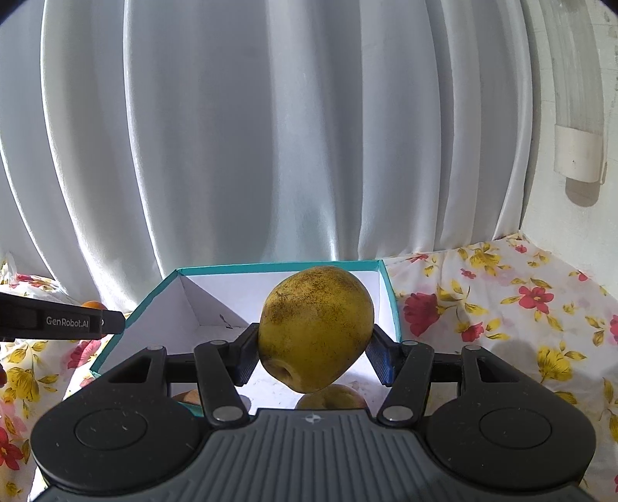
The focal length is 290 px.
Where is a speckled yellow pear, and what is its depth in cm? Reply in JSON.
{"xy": [315, 326], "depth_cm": 10.6}
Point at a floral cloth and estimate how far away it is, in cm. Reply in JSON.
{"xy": [502, 309], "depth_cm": 35.5}
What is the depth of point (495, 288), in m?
0.40
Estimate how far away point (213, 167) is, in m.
0.39
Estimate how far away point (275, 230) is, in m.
0.47
